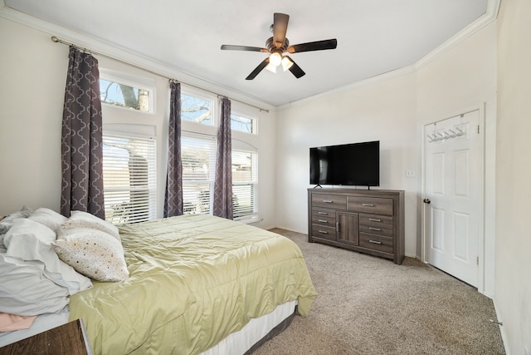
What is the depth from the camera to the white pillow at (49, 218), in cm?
160.1
